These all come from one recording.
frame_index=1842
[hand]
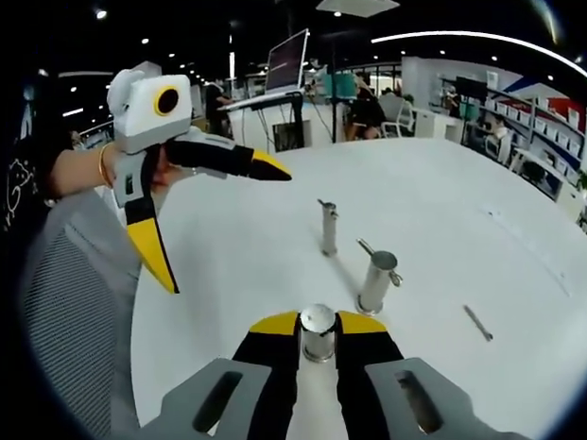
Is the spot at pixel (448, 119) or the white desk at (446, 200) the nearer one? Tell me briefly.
Going with the white desk at (446, 200).
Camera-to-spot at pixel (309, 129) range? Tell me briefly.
195.4 cm or so.
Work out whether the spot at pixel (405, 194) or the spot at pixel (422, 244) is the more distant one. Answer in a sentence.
The spot at pixel (405, 194) is further.
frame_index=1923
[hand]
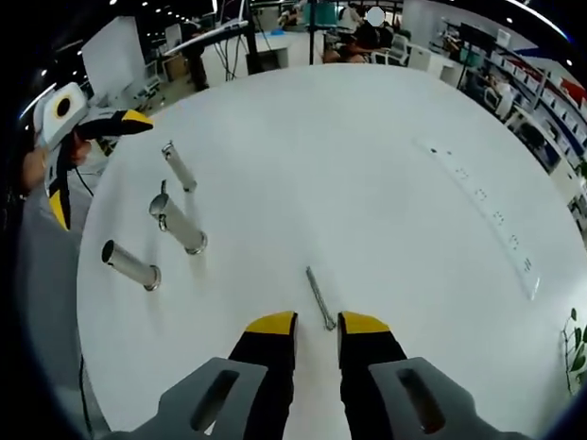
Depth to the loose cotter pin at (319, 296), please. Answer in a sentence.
Its depth is about 13.9 cm.
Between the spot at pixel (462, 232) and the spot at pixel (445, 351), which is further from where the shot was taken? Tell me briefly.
The spot at pixel (462, 232), by depth.
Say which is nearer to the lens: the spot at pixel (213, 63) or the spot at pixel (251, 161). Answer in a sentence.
The spot at pixel (251, 161) is closer.
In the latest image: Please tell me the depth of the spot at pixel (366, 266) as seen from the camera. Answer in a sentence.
I'd estimate 14.9 cm.
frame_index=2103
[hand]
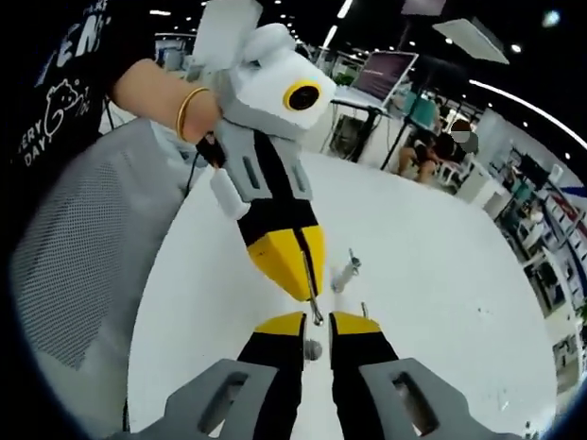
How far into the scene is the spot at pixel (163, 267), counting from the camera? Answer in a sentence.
That's 22.2 cm.
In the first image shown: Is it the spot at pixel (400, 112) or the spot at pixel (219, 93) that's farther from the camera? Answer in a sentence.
The spot at pixel (219, 93) is more distant.
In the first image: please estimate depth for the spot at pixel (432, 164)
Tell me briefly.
About 43.0 cm.
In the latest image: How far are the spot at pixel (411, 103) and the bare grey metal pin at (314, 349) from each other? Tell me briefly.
Just about 191.4 cm.
